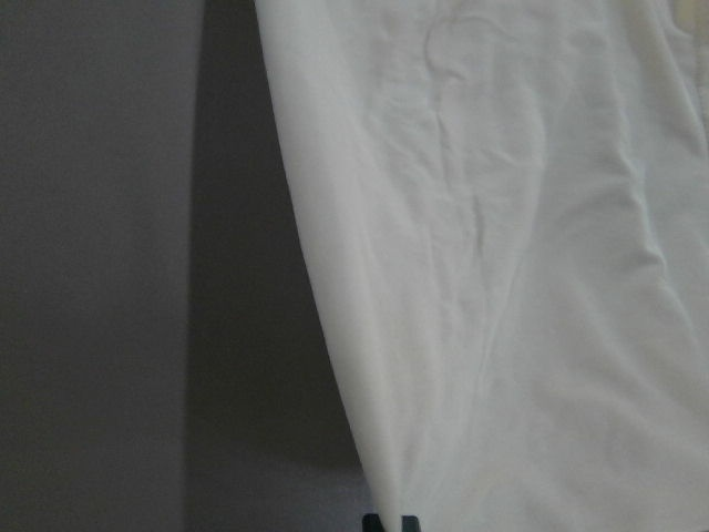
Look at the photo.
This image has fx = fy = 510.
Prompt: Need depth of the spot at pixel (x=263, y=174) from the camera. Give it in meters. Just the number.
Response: 0.217

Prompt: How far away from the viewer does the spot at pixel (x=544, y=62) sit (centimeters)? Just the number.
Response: 26.9

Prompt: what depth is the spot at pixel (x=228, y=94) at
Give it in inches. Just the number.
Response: 8.4

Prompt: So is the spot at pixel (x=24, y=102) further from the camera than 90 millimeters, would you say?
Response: Yep.

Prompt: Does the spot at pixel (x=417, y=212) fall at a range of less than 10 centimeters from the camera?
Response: Nope.

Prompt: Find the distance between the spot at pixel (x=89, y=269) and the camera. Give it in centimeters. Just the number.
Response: 19.5

